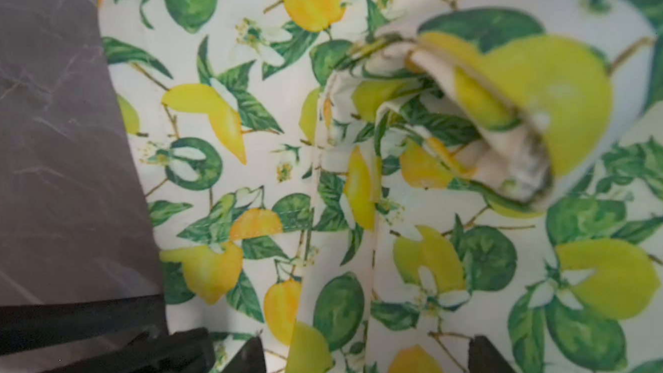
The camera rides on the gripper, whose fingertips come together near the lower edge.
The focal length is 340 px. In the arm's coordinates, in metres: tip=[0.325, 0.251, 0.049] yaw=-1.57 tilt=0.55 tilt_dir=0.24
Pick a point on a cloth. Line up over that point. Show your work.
Cloth: at (546, 172)
Going straight down, the gripper lands at: (371, 328)
Gap right in the picture ≈ 0.036 m
Gap up in the picture ≈ 0.046 m
Picture right, in the arm's axes = (cos(yaw), sin(yaw)) = (cos(-1.57), sin(-1.57)) = (0.001, -1.000)
Picture up, in the arm's axes = (-sin(yaw), cos(yaw)) = (1.000, 0.001)
Move = gap right × picture right + gap up × picture up = 0.036 × (0.001, -1.000) + 0.046 × (1.000, 0.001) = (0.046, -0.036) m
Goal = tip + move = (0.325, 0.251) + (0.046, -0.036) = (0.371, 0.215) m
Distance to move = √(0.046² + (-0.036)²) = 0.058 m
Lined up to begin with (within 0.02 m)? 0.058 ≥ 0.02, so no
